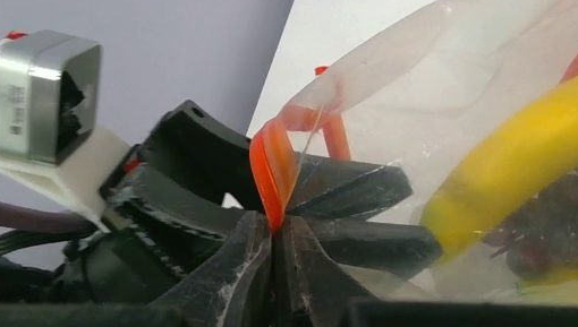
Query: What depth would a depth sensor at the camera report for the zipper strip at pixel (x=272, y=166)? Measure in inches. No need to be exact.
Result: 6
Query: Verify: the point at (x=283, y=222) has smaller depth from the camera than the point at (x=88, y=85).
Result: Yes.
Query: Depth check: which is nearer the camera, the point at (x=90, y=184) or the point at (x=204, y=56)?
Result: point at (x=90, y=184)
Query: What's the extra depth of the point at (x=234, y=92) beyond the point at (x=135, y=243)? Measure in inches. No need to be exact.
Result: 19
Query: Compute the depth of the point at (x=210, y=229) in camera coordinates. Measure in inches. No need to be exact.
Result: 7
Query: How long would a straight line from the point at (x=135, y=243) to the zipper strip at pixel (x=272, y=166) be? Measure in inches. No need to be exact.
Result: 3
